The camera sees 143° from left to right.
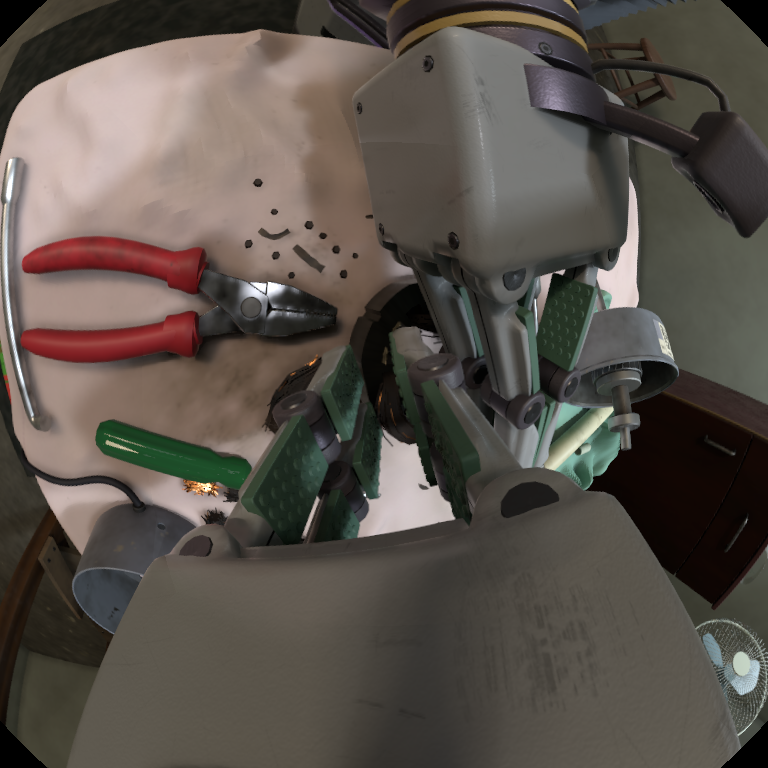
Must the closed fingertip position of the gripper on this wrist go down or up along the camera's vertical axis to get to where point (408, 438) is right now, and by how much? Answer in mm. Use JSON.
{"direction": "down", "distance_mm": 20}

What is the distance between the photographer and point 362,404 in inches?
5.68

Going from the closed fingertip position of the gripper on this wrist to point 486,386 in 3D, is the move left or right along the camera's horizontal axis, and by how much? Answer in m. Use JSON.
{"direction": "right", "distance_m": 0.038}

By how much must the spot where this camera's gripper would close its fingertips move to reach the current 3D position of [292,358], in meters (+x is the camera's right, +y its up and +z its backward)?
(-0.051, 0.023, -0.033)

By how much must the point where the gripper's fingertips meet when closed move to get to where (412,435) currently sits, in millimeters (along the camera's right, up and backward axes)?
(14, -18, -32)

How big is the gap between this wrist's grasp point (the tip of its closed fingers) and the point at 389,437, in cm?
8.0

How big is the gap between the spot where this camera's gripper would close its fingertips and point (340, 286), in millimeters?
73

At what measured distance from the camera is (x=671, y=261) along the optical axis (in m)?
0.894

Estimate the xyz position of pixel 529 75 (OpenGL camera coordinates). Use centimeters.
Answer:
(3.2, 6.7, -3.7)

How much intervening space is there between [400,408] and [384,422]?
0.035ft

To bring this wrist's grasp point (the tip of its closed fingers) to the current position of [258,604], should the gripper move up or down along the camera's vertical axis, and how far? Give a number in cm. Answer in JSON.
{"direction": "down", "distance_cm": 1.9}

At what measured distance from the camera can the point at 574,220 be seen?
0.208ft

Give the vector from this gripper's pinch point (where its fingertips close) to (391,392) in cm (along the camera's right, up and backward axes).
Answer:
(0.3, 0.5, -2.5)

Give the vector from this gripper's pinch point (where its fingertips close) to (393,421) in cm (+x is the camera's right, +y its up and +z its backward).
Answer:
(0.4, -1.0, -2.6)

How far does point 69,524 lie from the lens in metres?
0.123

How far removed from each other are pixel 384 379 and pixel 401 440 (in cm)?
3.4

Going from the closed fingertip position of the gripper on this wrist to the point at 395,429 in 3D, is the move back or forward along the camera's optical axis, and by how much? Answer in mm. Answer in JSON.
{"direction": "forward", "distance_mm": 27}

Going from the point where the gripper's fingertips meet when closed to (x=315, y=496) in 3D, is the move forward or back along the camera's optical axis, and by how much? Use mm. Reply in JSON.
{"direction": "back", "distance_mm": 49}

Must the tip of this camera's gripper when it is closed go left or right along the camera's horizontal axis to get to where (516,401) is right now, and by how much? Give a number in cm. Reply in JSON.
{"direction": "right", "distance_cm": 4.5}
